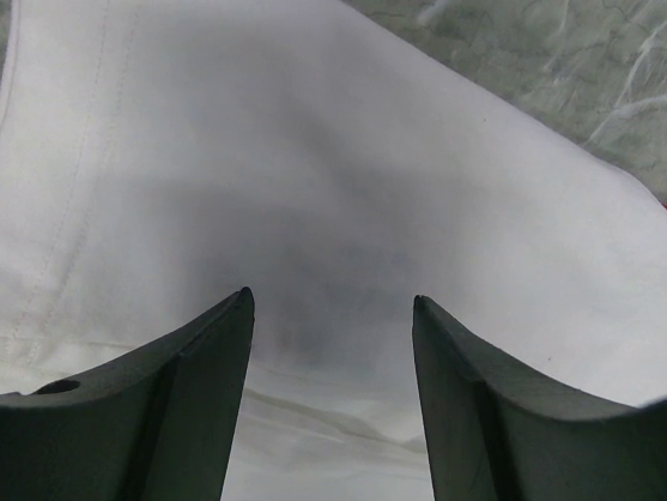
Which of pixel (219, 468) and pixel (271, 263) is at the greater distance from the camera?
Pixel (271, 263)
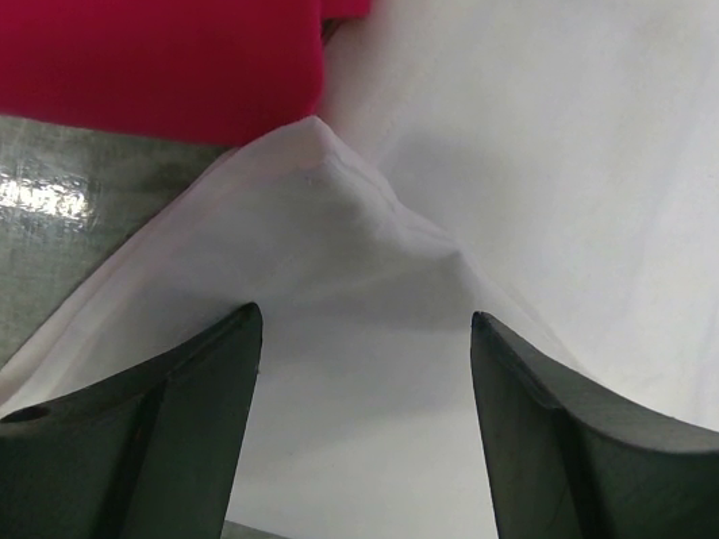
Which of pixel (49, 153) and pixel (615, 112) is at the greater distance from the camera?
Pixel (615, 112)
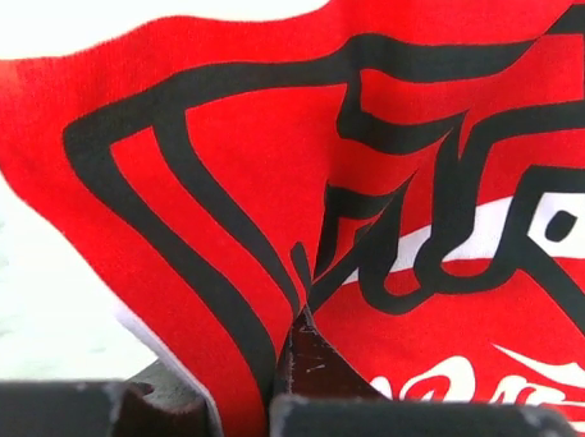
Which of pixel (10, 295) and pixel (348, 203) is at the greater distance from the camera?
Pixel (10, 295)
